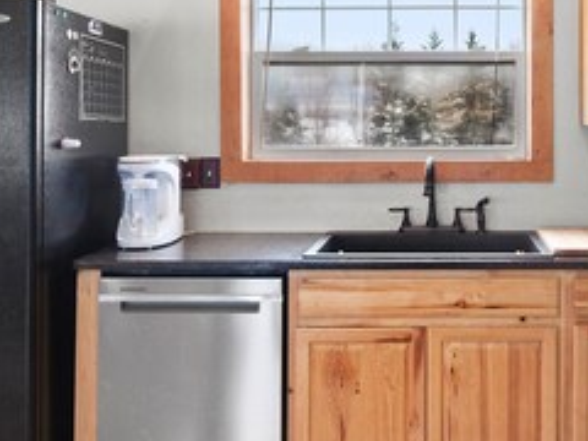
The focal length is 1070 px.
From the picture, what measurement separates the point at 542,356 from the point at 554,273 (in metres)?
0.26

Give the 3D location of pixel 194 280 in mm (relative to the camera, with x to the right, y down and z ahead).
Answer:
(-296, 185, 3369)

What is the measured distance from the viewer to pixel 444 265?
129 inches

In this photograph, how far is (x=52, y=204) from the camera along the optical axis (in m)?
3.38

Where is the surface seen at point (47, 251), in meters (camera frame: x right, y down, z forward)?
(-0.72, 0.09, 3.35)

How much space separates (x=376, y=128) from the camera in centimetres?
406

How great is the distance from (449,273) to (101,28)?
58.4 inches

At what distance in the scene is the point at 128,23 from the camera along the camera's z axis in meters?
4.10

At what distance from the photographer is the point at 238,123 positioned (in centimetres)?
405

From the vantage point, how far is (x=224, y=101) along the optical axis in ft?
13.3

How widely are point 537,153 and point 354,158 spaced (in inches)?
27.2

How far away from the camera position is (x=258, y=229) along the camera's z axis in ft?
13.3

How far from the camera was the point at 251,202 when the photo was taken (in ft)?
13.4

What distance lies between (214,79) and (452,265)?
129 centimetres

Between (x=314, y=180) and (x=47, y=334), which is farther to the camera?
(x=314, y=180)

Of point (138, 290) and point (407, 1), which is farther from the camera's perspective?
point (407, 1)

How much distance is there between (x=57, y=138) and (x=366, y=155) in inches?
46.0

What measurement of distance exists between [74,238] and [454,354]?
126cm

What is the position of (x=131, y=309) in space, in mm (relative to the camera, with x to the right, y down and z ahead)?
(-489, 276, 3400)

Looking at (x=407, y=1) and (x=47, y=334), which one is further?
(x=407, y=1)

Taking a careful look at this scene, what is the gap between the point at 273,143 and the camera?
4.11m
